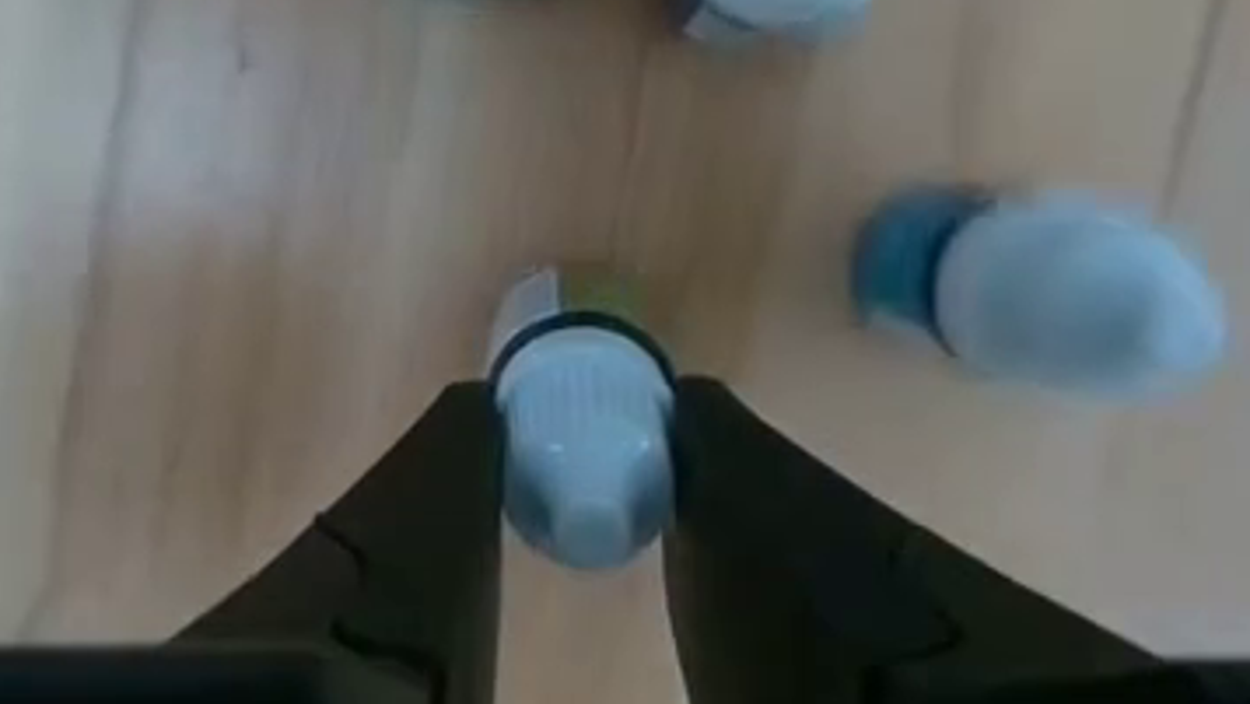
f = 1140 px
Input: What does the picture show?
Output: A dark two-fingered gripper has a small pale-capped bottle between its tips above a wooden surface, with other bottles nearby.
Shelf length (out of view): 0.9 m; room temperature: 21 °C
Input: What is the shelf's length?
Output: 0.9 m
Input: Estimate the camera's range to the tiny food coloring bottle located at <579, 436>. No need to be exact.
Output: Approximately 0.09 m.
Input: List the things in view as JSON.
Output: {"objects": ["small bottle with a pale cap between the gripper fingers", "bottle with a blue-teal label and pale cap", "partly visible bottle at the top edge", "dark gripper fingers", "wooden surface"]}
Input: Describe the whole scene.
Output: Two dark gripper fingers reach in from the bottom, with a small pale-capped bottle between their tips. Another pale-capped bottle with a blue-teal label is on the right, and part of another one shows at the top edge. They are all on a light wooden surface.
